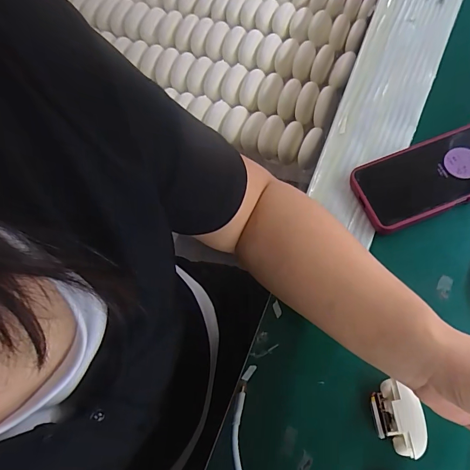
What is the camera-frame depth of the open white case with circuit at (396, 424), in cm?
31.7
